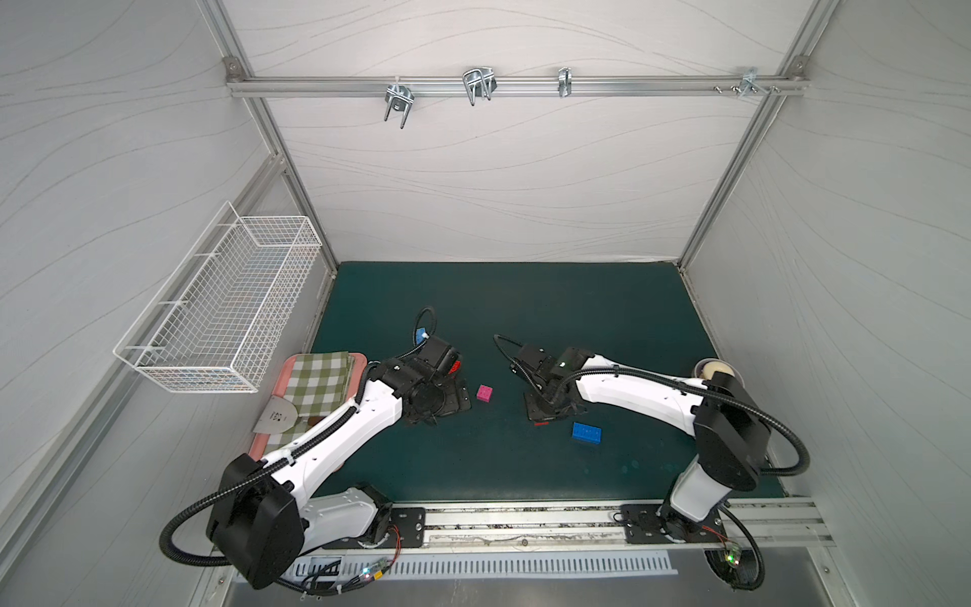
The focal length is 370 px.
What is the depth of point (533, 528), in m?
0.762
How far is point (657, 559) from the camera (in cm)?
72.2
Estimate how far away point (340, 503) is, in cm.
57.3
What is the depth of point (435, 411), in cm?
70.4
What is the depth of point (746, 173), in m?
0.986
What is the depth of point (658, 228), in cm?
117.0
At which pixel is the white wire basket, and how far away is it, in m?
(257, 269), 0.778 m
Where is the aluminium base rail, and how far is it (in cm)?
(527, 525), 76.5 cm
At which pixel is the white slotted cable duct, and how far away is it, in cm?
(358, 567), 71.0 cm
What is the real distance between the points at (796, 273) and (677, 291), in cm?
37.9
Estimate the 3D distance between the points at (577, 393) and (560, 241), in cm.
71.7
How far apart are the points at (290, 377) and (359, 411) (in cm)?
56.9
